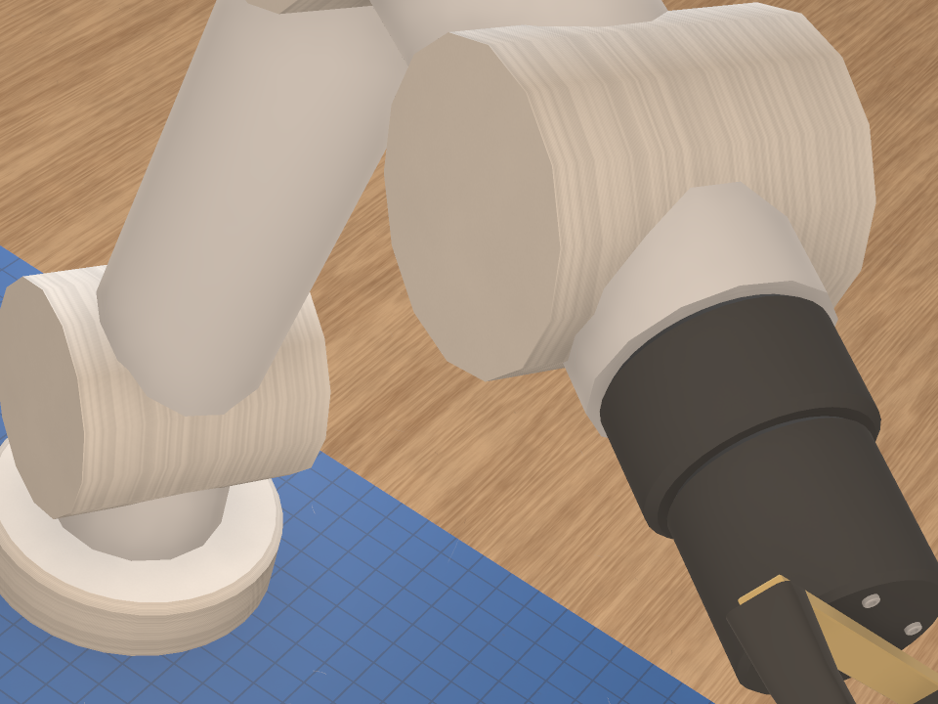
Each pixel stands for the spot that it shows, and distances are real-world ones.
Pixel [728, 349] is how far from pixel [589, 597]?
169.2 centimeters
pixel [863, 467] vs pixel [589, 597], which is further away
pixel [589, 597]
Where along the depth axis is pixel [917, 258], counting from the camera?
292.4 centimeters
Give an estimate of the distance between pixel [91, 503] and pixel [917, 258].
199.9 centimeters
